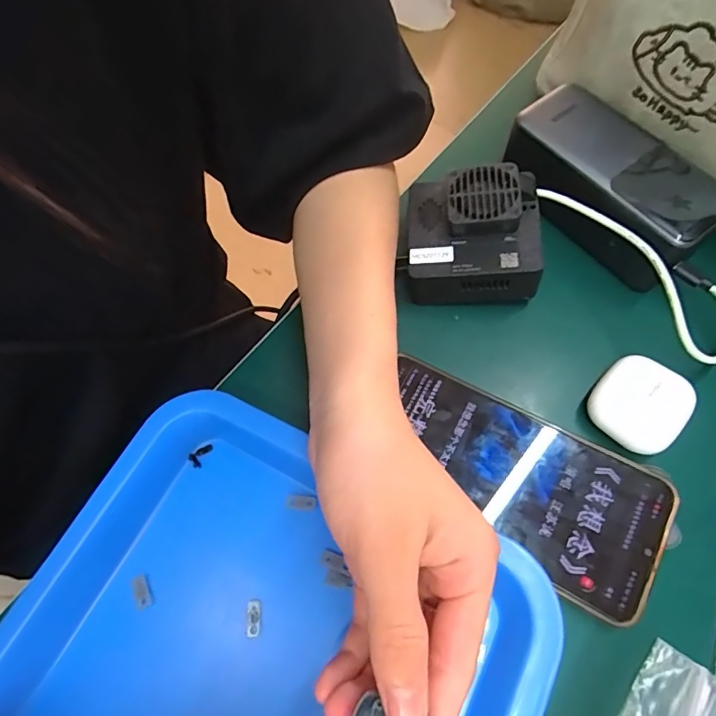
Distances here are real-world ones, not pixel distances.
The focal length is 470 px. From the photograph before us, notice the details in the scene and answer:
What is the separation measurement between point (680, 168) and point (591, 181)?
77mm

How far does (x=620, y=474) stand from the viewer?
24.0cm

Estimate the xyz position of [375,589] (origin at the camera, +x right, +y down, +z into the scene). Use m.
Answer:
(0.006, 0.077, 0.156)

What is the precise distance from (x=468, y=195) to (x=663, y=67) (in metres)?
0.13

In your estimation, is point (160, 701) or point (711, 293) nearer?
point (160, 701)

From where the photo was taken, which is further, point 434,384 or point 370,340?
point 434,384

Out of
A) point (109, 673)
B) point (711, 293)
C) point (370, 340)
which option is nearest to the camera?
point (370, 340)

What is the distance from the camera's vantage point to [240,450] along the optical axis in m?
0.27

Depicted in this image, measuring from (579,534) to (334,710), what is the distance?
140 mm

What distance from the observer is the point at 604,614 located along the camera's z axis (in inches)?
8.51

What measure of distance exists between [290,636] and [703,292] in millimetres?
290

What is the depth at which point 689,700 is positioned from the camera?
16.5cm

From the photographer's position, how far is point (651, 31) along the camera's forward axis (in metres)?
0.26

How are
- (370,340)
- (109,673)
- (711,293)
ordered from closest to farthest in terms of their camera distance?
1. (370,340)
2. (109,673)
3. (711,293)

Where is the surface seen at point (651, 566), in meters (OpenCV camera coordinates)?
(0.139, 0.099, 0.222)

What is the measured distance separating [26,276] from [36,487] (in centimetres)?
15.4

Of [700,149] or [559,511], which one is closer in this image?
[559,511]

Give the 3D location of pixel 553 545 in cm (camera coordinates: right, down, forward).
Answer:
(9.7, 9.3, 23.1)

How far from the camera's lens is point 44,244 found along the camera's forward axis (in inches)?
7.36

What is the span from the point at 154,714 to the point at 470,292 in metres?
0.27

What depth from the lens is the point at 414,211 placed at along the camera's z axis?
0.29m

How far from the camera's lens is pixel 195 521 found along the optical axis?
0.26m

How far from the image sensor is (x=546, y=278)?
0.30m
